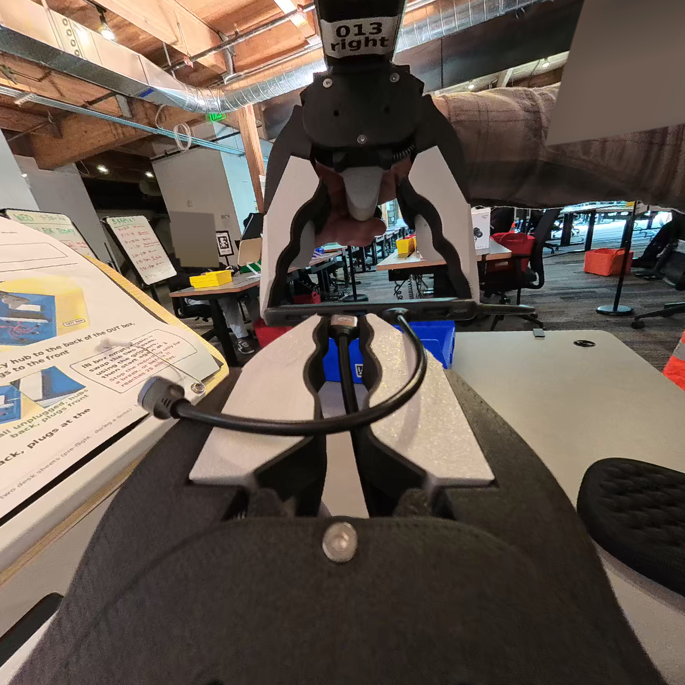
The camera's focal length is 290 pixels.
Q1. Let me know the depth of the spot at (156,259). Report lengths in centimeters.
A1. 147.1 centimeters.

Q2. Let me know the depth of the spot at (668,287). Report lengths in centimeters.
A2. 287.0 centimeters.

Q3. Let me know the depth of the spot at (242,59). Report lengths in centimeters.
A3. 369.5 centimeters.

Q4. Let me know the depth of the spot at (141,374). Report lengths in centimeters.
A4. 24.4 centimeters.

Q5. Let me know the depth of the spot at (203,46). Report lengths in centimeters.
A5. 331.9 centimeters.

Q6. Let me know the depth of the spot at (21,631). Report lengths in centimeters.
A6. 25.9 centimeters.

